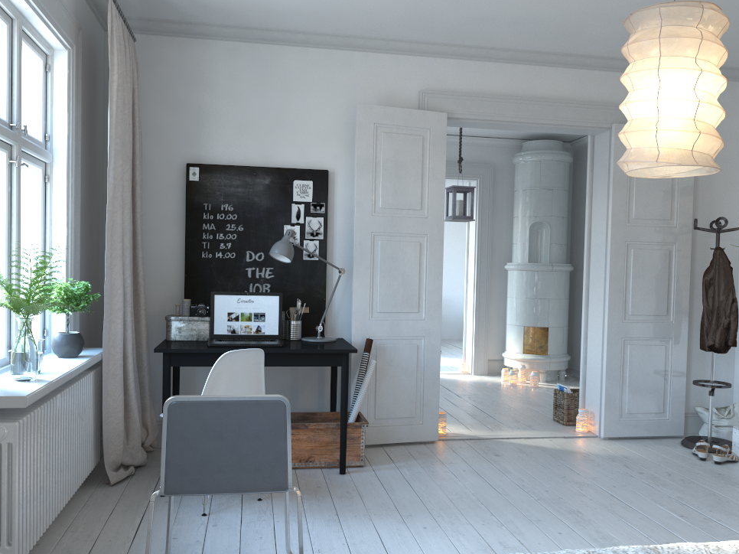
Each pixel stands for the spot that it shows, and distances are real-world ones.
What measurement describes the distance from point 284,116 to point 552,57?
197cm

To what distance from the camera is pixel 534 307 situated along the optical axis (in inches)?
300

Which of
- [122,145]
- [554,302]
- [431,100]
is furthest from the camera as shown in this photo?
[554,302]

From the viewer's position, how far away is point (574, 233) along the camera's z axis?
26.9 ft

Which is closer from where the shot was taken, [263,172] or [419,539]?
[419,539]

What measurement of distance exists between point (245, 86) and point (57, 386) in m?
2.56

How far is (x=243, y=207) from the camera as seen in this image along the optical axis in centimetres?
459

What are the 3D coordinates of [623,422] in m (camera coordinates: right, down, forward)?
(1.90, 1.09, 5.07)

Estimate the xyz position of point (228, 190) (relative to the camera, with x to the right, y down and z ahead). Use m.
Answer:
(-0.95, -0.58, 4.57)

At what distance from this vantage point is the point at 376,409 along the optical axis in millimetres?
4672

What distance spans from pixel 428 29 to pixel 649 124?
2585 millimetres

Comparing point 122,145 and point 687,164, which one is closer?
point 687,164

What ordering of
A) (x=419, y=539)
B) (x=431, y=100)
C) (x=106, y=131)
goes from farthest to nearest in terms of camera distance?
1. (x=431, y=100)
2. (x=106, y=131)
3. (x=419, y=539)

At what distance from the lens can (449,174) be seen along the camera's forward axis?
7.97 metres

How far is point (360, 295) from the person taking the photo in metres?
4.62

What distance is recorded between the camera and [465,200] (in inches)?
249

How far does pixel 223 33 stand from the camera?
4.53 m

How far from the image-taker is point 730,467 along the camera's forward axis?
173 inches

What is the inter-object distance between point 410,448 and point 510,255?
404cm

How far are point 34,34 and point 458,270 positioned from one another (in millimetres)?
9549

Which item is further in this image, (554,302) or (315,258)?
(554,302)

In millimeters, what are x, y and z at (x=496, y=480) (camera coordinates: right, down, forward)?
(753, 1208, 4009)

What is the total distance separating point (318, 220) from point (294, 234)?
7.4 inches
